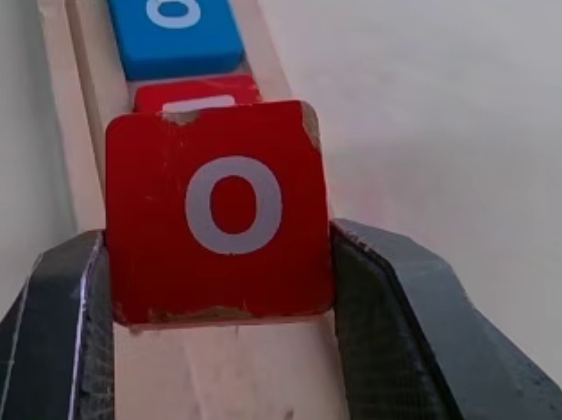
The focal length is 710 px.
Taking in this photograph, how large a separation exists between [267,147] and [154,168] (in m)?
0.016

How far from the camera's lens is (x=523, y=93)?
0.708ft

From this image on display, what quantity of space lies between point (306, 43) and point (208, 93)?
4.5 centimetres

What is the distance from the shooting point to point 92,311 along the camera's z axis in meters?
0.077

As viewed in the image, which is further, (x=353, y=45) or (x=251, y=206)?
(x=353, y=45)

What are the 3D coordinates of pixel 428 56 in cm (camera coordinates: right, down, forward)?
(4.2, -4.5, 21.5)

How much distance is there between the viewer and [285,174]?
0.100 m

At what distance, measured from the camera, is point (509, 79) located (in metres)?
0.217

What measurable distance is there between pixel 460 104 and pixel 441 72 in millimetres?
12

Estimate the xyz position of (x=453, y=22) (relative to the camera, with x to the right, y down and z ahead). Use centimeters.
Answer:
(5.1, -5.7, 22.4)

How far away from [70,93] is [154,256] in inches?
3.60

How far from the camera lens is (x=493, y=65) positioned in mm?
219

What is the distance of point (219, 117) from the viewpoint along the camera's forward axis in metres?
0.101

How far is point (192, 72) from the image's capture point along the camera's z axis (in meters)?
0.182

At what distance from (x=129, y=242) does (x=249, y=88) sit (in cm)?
9.1

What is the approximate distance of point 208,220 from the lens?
0.097m

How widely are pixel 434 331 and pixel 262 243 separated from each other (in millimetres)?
31

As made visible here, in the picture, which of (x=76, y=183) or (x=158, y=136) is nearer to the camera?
(x=158, y=136)

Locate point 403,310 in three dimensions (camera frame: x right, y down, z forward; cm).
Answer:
(1.2, 1.0, 7.6)

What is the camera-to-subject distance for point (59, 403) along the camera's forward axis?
61mm
